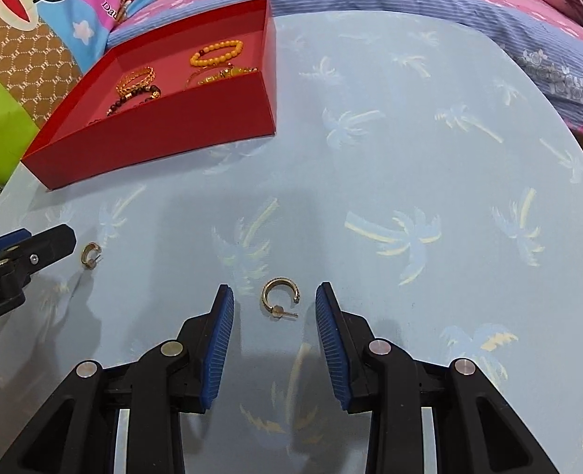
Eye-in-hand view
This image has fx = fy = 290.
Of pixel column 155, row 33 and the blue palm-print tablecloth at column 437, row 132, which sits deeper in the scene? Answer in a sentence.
Depth comparison of pixel column 155, row 33 and the blue palm-print tablecloth at column 437, row 132: the farther is pixel column 155, row 33.

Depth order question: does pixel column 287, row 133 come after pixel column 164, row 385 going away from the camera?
Yes

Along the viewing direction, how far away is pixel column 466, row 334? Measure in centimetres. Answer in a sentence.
The distance between the lens and pixel column 466, row 334 is 10.9 cm.

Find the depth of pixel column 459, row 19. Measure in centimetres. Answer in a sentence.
Looking through the camera, pixel column 459, row 19 is about 30.1 cm away.

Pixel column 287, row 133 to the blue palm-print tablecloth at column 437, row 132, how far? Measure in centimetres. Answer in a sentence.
The estimated distance from the blue palm-print tablecloth at column 437, row 132 to pixel column 287, row 133 is 10.4 cm.

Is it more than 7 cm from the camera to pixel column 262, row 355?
Yes

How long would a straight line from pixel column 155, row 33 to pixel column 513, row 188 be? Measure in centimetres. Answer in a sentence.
As the crow flies, pixel column 155, row 33 to pixel column 513, row 188 is 43.3 cm.

